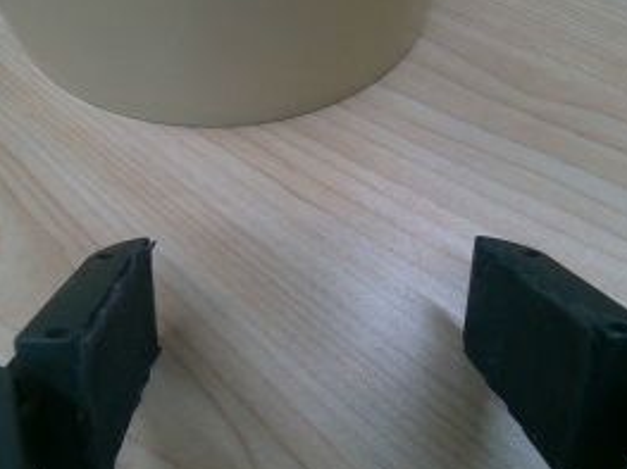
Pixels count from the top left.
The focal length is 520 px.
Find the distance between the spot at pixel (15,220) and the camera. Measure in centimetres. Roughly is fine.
11 cm

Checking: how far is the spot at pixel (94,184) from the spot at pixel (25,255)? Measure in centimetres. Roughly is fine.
2 cm

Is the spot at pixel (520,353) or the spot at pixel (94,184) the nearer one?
the spot at pixel (520,353)

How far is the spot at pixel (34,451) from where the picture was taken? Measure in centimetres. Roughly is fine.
6 cm

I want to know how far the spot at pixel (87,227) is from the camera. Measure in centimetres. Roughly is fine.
12 cm

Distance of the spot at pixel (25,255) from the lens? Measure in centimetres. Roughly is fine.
11 cm

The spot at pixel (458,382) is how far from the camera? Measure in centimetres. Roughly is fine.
10 cm

